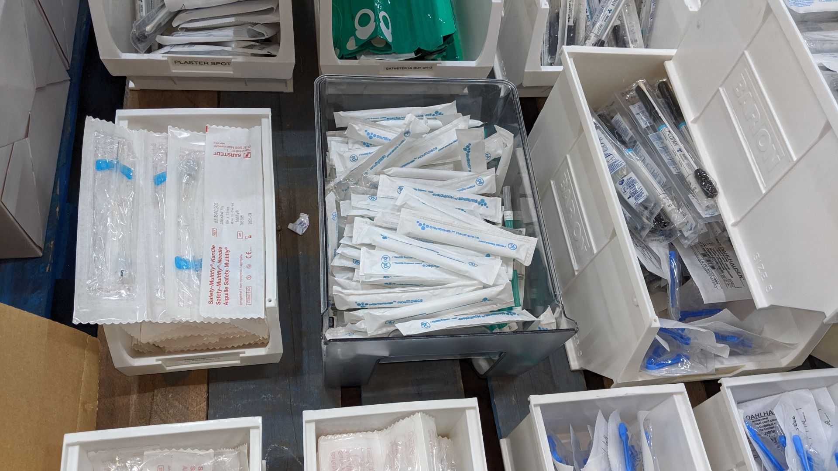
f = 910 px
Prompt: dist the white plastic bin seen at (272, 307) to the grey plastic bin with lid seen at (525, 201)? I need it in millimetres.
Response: 247 mm

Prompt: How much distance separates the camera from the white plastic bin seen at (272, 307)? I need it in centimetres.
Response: 75.0 cm

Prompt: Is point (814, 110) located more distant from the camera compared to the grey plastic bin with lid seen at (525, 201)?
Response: no

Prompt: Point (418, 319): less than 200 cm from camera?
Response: yes

